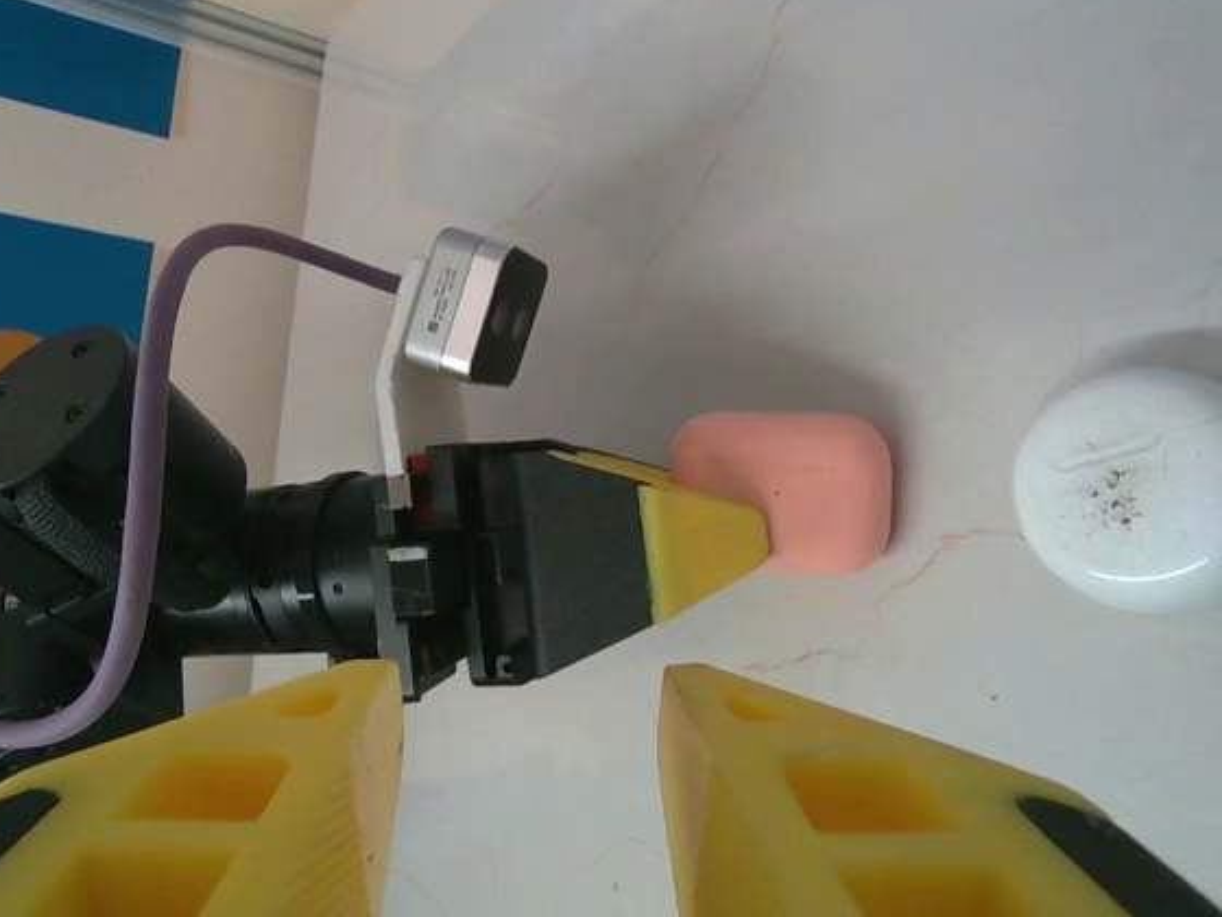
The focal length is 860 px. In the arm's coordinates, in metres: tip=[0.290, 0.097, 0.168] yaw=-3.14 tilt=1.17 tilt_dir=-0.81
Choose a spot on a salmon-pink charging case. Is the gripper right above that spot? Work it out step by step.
Salmon-pink charging case: at (817, 470)
Where the gripper would land: (1197, 672)
Gap right in the picture ≈ -0.066 m
Gap up in the picture ≈ 0.048 m
Picture right, in the arm's axes = (cos(yaw), sin(yaw)) = (cos(-3.14), sin(-3.14)) = (-1.000, -0.002)
Picture up, in the arm's axes = (-sin(yaw), cos(yaw)) = (0.002, -1.000)
Move = gap right × picture right + gap up × picture up = -0.066 × (-1.000, -0.002) + 0.048 × (0.002, -1.000) = (0.066, -0.048) m
Goal = tip + move = (0.290, 0.097) + (0.066, -0.048) = (0.356, 0.049) m
Length of the move = √(0.066² + (-0.048)²) = 0.082 m
Lined up (within 0.02 m)? 0.082 ≥ 0.02, so no
